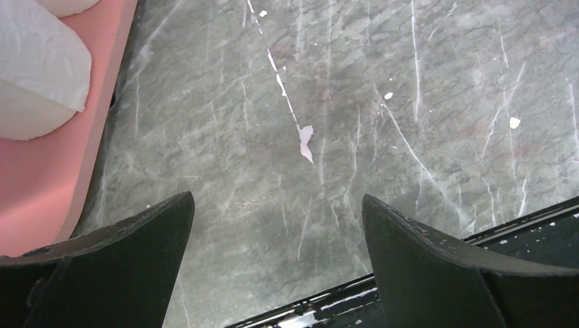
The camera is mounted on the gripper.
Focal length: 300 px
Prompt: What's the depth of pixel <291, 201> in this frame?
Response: 0.252 metres, roughly.

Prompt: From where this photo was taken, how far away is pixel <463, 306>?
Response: About 0.063 metres.

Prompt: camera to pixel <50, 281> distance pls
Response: It's roughly 0.060 metres from the lens.

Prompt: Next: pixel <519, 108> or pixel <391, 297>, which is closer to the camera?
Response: It looks like pixel <391, 297> is nearer.

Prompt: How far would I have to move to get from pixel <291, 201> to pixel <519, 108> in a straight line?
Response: 0.210 metres

